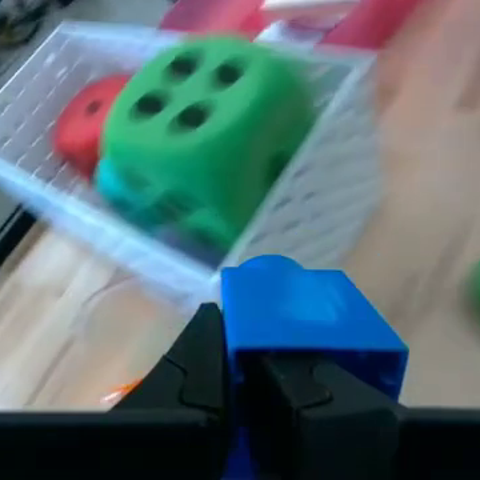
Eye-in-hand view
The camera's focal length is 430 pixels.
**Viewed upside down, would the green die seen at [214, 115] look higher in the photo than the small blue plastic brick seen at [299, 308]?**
No

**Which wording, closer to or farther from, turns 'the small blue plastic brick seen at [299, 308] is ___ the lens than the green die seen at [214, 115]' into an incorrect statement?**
Farther from

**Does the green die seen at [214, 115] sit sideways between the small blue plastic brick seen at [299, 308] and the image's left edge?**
Yes

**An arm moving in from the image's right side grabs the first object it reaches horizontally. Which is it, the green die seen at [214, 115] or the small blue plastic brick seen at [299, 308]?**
The small blue plastic brick

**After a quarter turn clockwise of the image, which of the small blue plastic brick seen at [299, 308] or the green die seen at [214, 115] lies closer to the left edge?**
The small blue plastic brick

